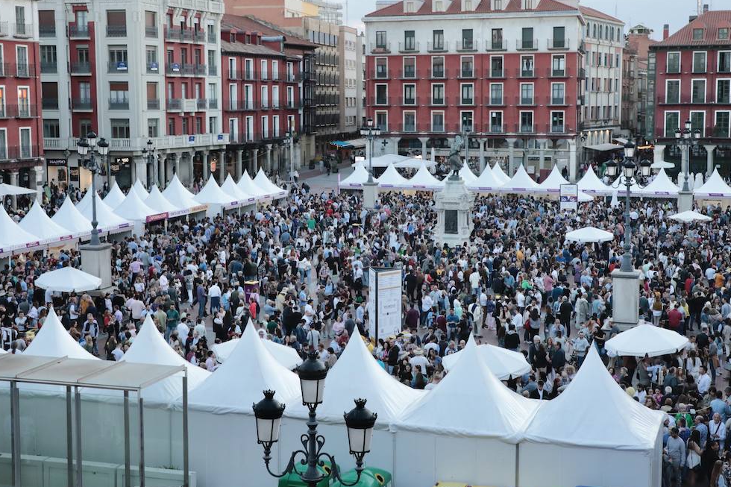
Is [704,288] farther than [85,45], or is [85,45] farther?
[85,45]

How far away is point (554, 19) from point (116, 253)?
147ft

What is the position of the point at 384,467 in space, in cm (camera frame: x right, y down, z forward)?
(27, 309, 1394)

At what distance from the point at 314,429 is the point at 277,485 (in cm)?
542

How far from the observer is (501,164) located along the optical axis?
230 feet

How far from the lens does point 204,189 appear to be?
131 ft

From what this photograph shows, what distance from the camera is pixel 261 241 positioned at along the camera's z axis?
32.4 metres

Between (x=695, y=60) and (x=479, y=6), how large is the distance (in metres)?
15.7

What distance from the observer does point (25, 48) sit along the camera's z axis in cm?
4969

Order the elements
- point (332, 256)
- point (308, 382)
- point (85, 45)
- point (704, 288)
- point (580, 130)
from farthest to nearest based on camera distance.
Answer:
point (580, 130)
point (85, 45)
point (332, 256)
point (704, 288)
point (308, 382)

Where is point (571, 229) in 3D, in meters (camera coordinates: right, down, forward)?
(7.09, -0.49, 34.19)

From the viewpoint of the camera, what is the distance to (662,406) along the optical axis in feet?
52.7

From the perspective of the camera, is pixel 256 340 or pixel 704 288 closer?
pixel 256 340

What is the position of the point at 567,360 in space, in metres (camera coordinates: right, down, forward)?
(3.98, 2.30, 19.70)

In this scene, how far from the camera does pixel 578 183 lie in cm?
4028

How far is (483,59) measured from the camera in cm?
7005

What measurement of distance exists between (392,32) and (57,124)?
2609 cm

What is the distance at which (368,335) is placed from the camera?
874 inches

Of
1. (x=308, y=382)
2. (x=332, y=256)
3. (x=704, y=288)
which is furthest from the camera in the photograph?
(x=332, y=256)

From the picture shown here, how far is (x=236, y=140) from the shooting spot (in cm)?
6665

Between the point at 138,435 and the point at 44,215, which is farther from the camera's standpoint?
the point at 44,215

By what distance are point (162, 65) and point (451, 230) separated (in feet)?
94.0

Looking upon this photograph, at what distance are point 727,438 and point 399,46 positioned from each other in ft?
198
